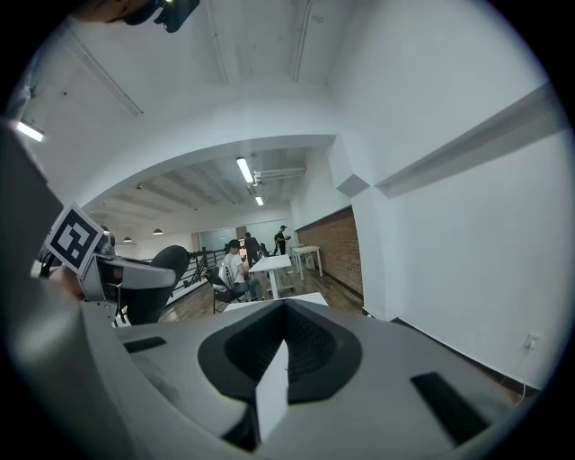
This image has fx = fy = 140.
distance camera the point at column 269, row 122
1.03 metres.
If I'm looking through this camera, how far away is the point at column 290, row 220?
4.48 metres.
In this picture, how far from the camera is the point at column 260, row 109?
1.02 metres.
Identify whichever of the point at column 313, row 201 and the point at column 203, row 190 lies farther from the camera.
The point at column 203, row 190.
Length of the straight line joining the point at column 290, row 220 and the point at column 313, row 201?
1.94 metres.
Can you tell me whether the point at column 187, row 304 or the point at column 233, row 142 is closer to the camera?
The point at column 233, row 142.
